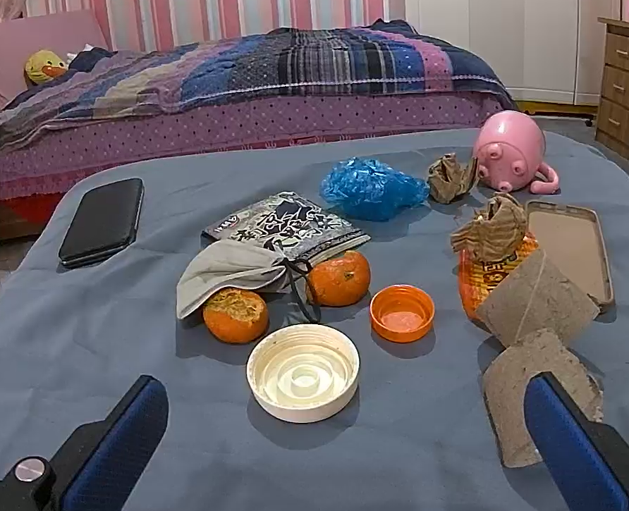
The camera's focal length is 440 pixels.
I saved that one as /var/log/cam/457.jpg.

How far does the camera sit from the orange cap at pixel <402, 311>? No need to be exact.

About 28 cm from the camera.

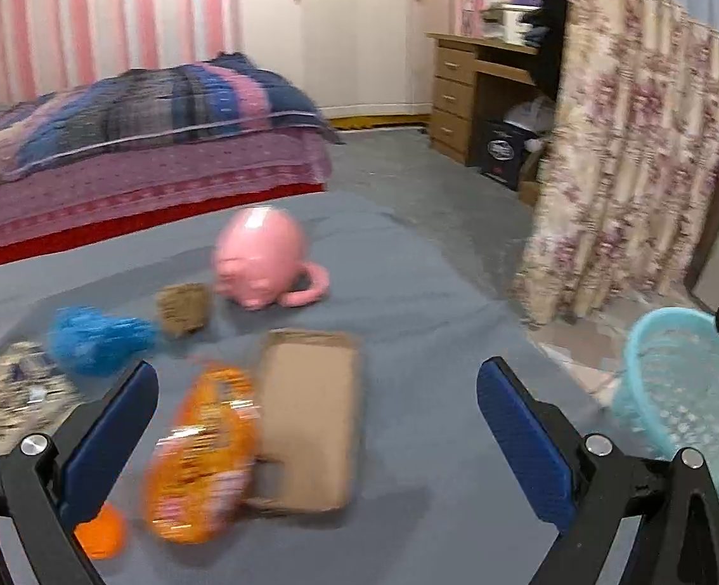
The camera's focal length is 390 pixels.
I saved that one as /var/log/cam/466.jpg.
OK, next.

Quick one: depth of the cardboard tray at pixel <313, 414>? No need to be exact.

Roughly 26 cm from the viewpoint.

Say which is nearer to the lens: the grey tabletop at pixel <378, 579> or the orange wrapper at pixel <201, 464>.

Should be the grey tabletop.

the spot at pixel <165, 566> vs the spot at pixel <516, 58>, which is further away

The spot at pixel <516, 58>, it's more distant.

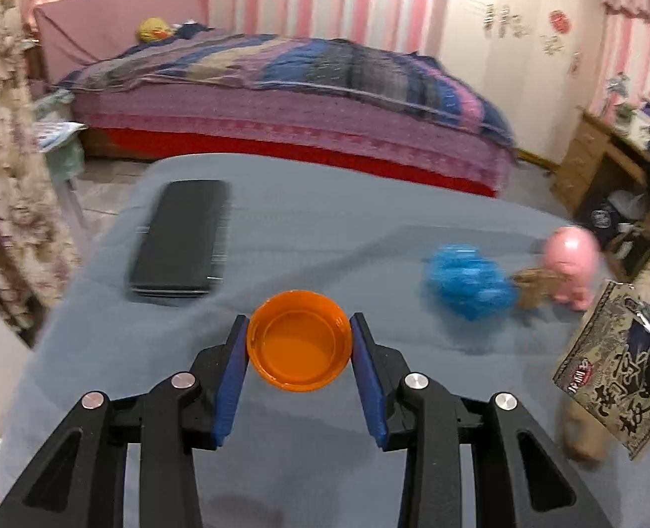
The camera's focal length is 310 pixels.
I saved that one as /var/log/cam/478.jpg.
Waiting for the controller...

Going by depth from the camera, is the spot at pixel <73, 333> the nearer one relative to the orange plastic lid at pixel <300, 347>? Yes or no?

No

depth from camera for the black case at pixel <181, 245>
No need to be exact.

Maybe 26 cm.

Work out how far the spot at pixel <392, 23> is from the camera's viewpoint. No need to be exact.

That's 217 cm.

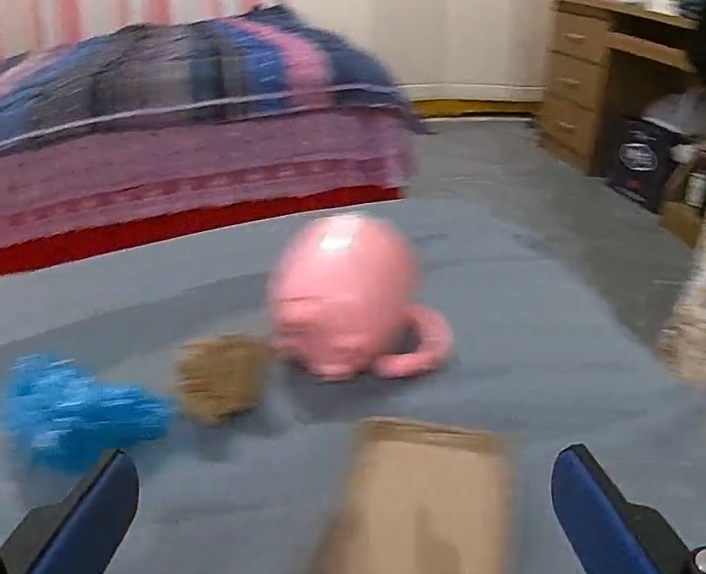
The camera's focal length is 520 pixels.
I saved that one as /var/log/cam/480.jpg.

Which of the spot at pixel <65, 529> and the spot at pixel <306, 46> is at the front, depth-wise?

I'd say the spot at pixel <65, 529>.

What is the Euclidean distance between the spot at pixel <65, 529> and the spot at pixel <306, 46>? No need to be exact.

Straight line: 127 cm.

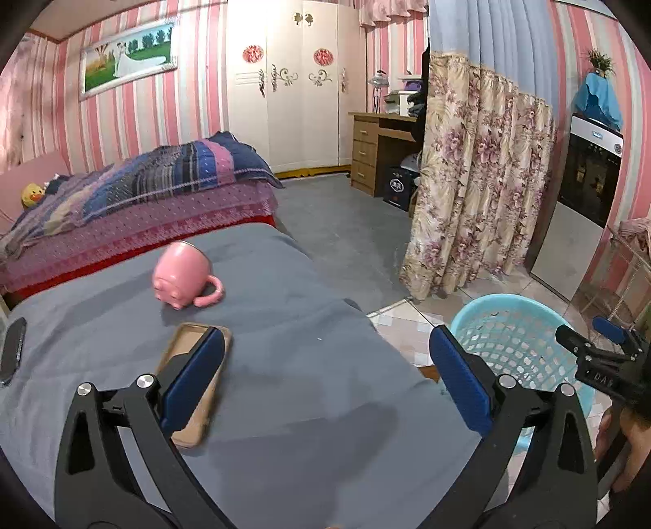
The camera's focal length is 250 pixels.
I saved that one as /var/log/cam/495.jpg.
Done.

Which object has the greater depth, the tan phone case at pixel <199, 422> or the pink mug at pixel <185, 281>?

That would be the pink mug.

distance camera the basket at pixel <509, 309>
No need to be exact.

About 32 cm from the camera.

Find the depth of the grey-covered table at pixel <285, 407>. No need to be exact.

The depth is 20 cm.

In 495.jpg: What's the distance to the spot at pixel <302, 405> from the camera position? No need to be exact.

Depth: 21 cm.

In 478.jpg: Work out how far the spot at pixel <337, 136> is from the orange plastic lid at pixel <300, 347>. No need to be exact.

About 110 cm, straight-line.

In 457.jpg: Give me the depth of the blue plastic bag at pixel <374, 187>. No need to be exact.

Looks like 38 cm.

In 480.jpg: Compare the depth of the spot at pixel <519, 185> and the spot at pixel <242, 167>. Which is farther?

Looks like the spot at pixel <519, 185>.

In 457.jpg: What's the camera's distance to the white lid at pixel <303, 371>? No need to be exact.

Approximately 24 cm.

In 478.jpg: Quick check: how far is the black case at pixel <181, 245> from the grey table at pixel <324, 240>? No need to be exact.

Around 14 cm, point to point.

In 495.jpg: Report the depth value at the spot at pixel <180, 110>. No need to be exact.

Estimated at 218 cm.

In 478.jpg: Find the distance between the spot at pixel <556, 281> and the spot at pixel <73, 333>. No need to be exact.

roughly 49 cm

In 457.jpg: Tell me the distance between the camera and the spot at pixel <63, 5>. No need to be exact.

About 238 cm from the camera.

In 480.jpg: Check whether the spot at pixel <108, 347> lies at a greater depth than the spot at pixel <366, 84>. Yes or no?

No

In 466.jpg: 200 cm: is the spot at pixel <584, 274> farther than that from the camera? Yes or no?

No

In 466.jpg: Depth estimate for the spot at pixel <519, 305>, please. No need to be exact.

I'd estimate 111 cm.

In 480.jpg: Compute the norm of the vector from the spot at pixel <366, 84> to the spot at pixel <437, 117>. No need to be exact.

roughly 162 cm

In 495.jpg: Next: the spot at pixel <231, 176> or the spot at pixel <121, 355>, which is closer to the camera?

The spot at pixel <121, 355> is nearer the lens.

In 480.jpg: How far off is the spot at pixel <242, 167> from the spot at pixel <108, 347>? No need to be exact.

Straight line: 88 cm.

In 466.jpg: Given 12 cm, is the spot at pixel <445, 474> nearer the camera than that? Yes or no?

No

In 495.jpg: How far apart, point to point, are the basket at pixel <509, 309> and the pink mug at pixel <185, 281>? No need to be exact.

48 cm or so.

